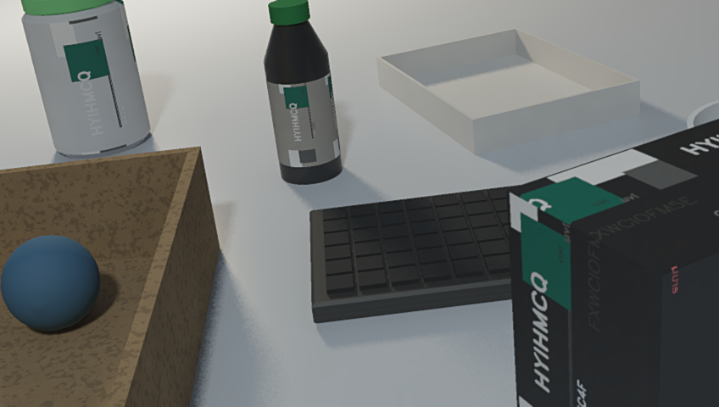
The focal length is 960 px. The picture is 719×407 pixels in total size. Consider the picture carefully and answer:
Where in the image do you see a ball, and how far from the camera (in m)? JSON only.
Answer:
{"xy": [50, 282], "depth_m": 0.544}

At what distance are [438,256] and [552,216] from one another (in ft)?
1.01

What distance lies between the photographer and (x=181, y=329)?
49.8 centimetres

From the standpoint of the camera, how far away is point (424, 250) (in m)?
0.59

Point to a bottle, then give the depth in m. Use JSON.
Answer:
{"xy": [301, 97], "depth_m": 0.712}

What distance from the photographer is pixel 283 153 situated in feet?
2.42

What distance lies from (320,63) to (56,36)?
9.48 inches

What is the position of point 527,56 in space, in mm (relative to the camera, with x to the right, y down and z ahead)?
(168, -147, 957)

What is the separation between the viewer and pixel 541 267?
0.28 meters

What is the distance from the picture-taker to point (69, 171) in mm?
625

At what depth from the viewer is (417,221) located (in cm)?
62.6

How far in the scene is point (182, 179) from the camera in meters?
0.58

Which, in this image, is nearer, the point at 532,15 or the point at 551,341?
the point at 551,341

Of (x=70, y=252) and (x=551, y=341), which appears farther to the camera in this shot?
(x=70, y=252)

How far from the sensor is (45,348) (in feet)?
1.83

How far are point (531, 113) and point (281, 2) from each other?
0.710 ft

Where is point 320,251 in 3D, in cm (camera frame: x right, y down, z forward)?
(-2.4, 3.0, 60.8)

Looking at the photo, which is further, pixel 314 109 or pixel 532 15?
pixel 532 15

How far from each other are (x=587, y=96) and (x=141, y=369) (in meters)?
0.49
